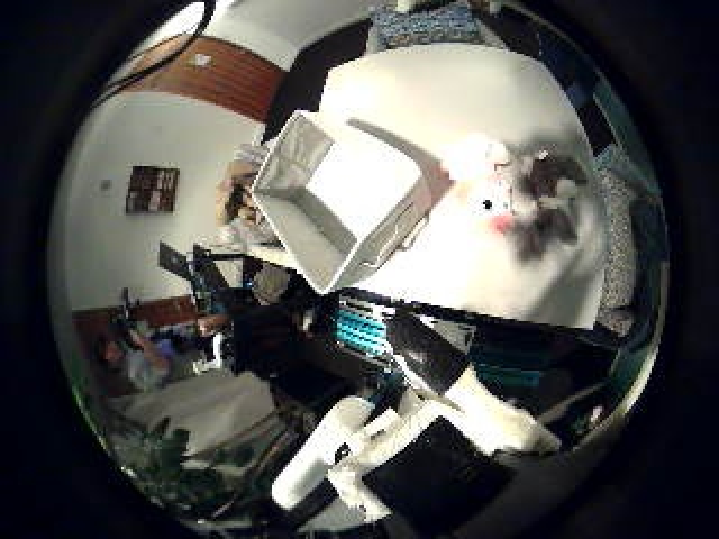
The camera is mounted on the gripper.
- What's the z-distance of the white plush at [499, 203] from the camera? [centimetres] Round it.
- 20 cm
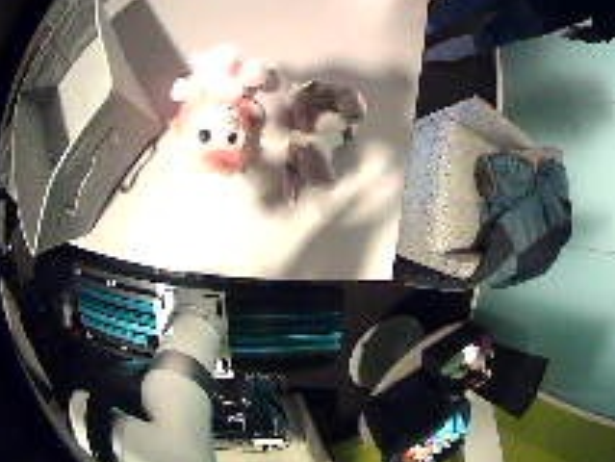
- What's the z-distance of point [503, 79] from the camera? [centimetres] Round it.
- 133 cm
